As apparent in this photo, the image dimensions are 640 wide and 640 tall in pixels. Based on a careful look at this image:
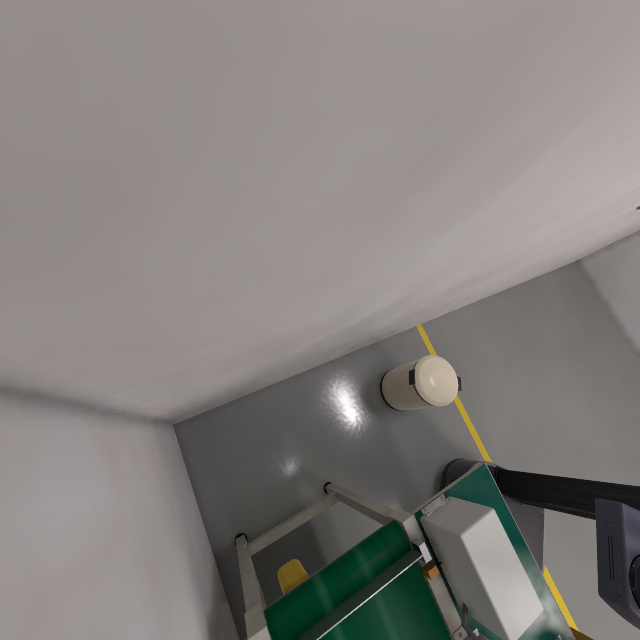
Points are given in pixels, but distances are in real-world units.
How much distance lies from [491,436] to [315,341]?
5.370 feet

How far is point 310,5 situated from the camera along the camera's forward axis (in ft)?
0.371

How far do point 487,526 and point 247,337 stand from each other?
754 mm

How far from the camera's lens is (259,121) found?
0.149 meters

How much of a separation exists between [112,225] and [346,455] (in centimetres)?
165.9

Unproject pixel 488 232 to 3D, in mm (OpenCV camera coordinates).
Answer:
(287, -149, 529)

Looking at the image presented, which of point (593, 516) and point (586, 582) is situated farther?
point (586, 582)

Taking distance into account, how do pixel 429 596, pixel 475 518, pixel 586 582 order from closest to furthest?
pixel 475 518 < pixel 429 596 < pixel 586 582

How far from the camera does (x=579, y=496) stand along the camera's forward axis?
1.187m

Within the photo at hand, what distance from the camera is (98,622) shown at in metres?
0.340

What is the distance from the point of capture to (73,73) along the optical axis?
10.3cm

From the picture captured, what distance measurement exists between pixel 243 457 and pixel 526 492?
1291 mm

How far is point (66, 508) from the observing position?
1.160ft

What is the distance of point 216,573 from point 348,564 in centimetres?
75.2

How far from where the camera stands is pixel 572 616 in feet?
5.542

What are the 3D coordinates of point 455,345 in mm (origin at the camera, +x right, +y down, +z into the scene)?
(902, 170, 2069)

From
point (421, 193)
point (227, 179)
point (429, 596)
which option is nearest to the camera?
point (227, 179)

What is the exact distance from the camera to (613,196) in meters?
0.690

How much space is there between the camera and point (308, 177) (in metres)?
0.202

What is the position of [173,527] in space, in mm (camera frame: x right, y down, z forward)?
(-381, 540, 809)

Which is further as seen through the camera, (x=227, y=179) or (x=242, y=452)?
(x=242, y=452)

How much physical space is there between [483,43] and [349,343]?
1173 millimetres

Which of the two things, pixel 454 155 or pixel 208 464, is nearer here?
pixel 454 155
